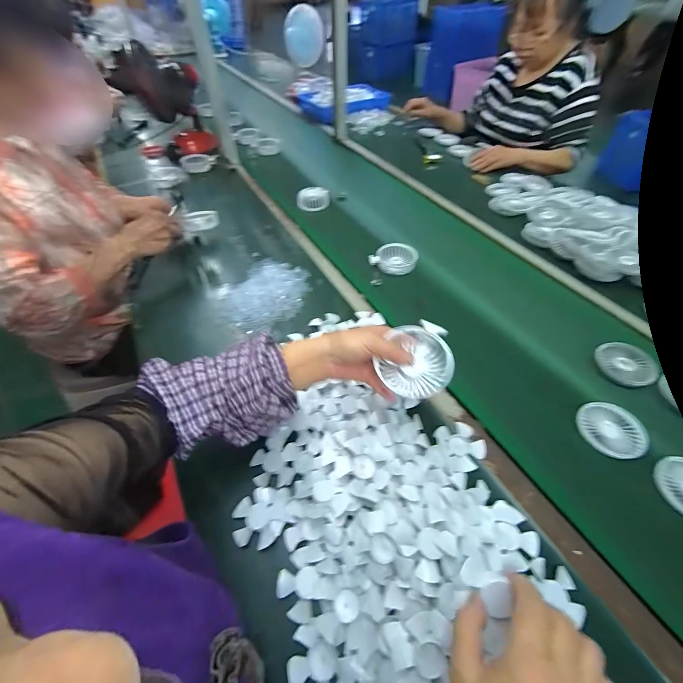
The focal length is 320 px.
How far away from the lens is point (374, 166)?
3.770ft

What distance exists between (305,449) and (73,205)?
69.7cm

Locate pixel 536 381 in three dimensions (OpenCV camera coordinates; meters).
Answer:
(0.346, 0.070, 0.571)

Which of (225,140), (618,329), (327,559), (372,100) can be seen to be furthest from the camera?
(372,100)

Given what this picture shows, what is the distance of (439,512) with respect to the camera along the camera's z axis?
38.0 centimetres

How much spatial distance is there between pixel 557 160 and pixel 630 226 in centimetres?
52.5

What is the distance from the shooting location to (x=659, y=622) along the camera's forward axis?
1.197 ft

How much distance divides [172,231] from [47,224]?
21.2 centimetres

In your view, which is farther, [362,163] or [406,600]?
[362,163]

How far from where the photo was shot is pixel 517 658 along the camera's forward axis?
0.697 ft

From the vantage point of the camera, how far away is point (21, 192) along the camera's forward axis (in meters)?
0.572

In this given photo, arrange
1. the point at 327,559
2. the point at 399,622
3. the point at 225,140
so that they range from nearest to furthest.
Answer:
the point at 399,622
the point at 327,559
the point at 225,140

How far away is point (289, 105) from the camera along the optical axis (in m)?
1.728

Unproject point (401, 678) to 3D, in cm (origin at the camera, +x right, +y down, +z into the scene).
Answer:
(5.9, 33.0, 31.6)

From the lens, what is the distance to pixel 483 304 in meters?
0.701

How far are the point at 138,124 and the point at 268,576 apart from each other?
76.30 inches

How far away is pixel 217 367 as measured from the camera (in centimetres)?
37.6

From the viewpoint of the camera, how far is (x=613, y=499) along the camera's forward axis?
440 mm

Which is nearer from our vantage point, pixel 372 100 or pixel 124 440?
pixel 124 440

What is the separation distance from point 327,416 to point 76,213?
0.678 metres

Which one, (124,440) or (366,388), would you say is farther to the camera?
(366,388)

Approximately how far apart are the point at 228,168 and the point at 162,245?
1.959ft

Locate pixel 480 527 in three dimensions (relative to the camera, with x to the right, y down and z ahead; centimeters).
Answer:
(17.1, 22.9, 39.8)
